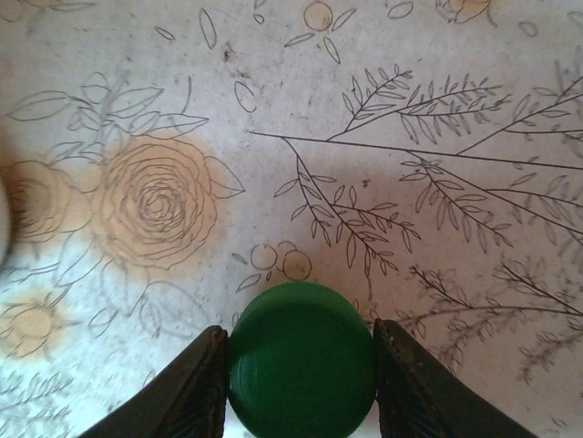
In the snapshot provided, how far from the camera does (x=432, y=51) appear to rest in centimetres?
10.9

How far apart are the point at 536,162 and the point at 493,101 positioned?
0.023 m

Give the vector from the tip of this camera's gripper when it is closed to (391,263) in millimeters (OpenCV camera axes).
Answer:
(28, -20, 12)

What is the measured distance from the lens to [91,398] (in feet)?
0.361

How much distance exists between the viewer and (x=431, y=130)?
0.108 meters

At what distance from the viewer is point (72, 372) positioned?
11.0 centimetres

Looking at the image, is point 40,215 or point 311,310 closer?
point 311,310

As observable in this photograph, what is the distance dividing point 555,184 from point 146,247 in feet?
0.418

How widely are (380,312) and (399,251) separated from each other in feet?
0.064

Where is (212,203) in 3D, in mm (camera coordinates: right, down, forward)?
(-25, -6, 110)

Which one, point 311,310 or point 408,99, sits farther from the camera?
point 408,99

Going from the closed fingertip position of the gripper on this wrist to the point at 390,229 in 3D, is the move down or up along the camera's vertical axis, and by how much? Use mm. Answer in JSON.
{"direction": "up", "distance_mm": 30}

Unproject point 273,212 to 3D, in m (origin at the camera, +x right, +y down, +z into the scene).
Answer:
(-0.006, -0.003, 0.109)

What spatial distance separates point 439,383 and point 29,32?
0.149m

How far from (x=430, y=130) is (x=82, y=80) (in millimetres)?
110

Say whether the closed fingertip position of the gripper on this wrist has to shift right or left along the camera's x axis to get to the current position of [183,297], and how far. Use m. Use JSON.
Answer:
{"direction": "left", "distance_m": 0.036}

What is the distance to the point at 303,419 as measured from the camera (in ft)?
0.278

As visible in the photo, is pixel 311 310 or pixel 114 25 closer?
pixel 311 310

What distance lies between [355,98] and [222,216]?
2.16 inches

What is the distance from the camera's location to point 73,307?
0.362 ft

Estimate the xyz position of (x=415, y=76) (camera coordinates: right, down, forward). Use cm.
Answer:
(3.8, -4.5, 10.9)

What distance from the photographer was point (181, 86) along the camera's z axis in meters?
0.110

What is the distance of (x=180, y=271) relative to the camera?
0.360ft

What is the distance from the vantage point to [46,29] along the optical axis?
4.39 inches

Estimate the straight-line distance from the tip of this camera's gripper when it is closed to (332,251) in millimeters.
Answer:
28
